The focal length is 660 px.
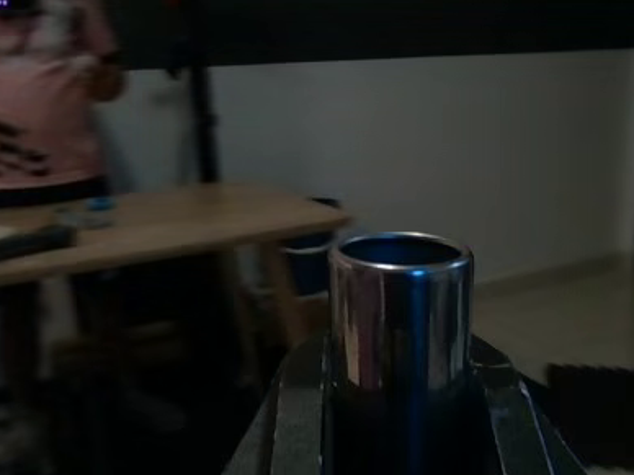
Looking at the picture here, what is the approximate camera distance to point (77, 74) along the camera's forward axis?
1.39 meters

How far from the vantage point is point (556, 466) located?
0.07 m

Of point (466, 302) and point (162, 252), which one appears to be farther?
point (162, 252)

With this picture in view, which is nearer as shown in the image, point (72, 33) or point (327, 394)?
point (327, 394)

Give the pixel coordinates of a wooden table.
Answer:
(144, 222)

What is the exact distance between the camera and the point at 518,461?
0.229ft

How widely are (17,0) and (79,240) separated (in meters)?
0.56

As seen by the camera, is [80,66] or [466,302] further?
[80,66]

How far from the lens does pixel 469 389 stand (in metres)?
0.08

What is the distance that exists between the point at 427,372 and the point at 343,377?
0.01 meters

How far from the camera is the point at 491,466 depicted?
0.239 ft

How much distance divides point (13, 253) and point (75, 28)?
0.64 meters

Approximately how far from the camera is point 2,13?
4.348 ft

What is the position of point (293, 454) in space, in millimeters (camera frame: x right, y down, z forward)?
(-3, 24, 69)

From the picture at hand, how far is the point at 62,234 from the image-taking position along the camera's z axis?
101.6 centimetres

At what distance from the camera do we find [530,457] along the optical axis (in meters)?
0.07

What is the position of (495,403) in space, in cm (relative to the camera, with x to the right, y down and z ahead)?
(2.2, 2.1, 8.0)
